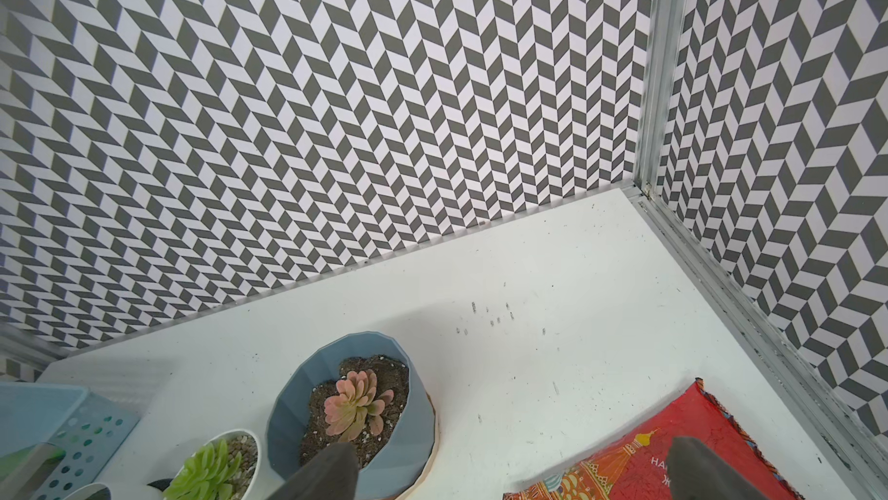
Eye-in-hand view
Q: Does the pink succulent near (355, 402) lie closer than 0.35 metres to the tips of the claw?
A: yes
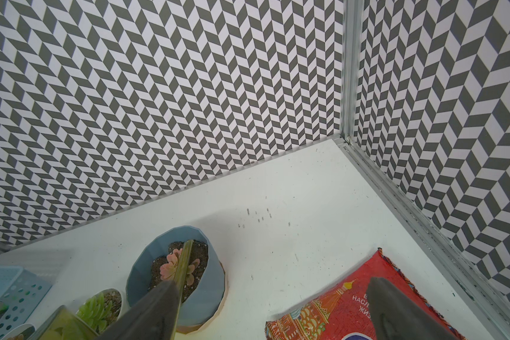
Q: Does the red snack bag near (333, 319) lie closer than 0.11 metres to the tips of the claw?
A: no
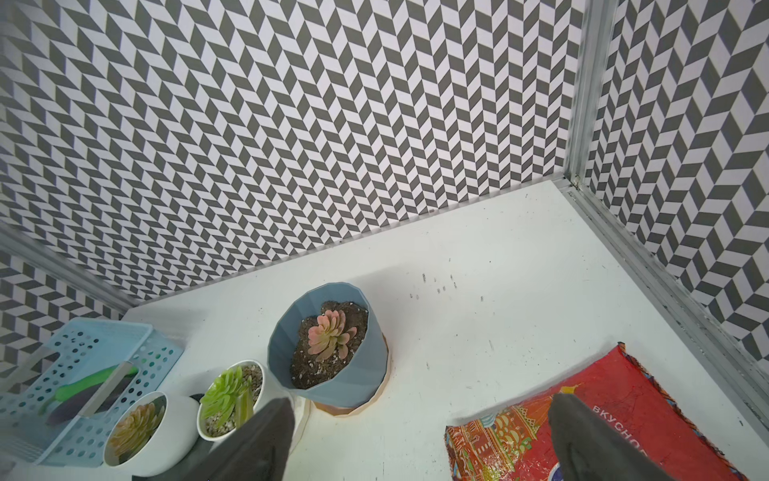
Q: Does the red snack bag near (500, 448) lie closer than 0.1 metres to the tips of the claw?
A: no
